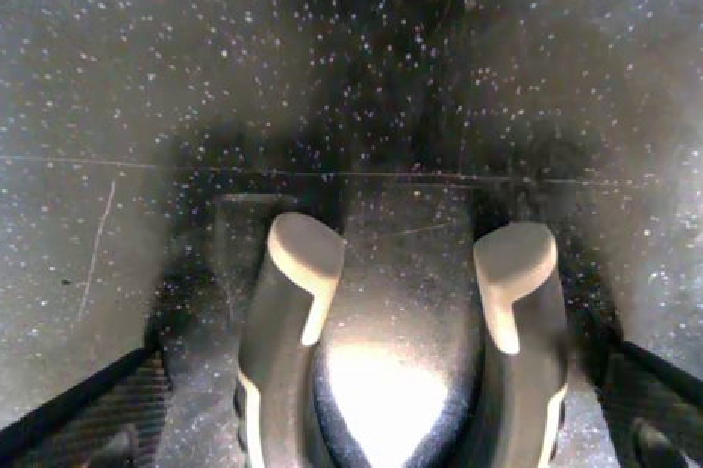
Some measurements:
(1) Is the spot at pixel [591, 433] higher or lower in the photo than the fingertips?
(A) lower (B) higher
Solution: (A)
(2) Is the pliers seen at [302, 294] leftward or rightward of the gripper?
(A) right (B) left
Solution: (B)
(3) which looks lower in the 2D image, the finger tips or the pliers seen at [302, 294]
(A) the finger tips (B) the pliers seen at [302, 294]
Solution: (A)
